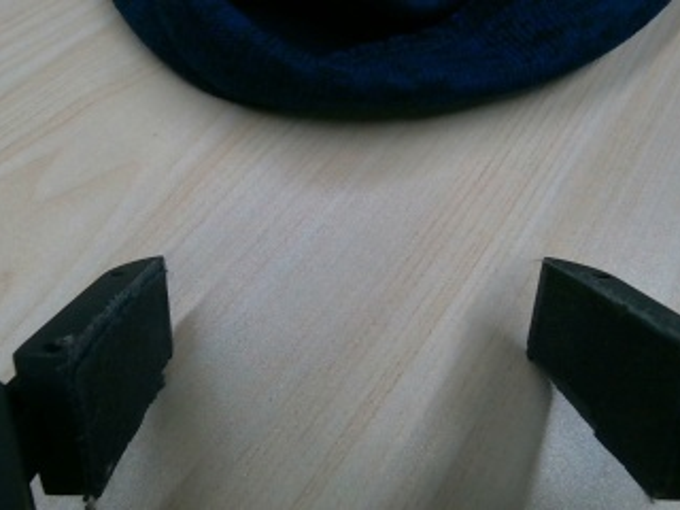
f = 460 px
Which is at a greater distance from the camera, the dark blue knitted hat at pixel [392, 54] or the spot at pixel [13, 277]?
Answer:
The dark blue knitted hat at pixel [392, 54] is deeper.
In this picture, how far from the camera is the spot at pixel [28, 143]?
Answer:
It's about 12.6 centimeters away.
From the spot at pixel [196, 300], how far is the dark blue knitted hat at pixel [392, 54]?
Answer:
They're about 9.3 centimeters apart.
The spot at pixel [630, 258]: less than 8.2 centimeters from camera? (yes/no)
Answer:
no
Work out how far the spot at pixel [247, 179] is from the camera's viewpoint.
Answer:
Looks like 12.5 centimeters.
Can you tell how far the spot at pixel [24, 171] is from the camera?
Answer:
12.1 centimeters, roughly.
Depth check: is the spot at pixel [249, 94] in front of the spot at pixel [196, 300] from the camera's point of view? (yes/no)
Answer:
no
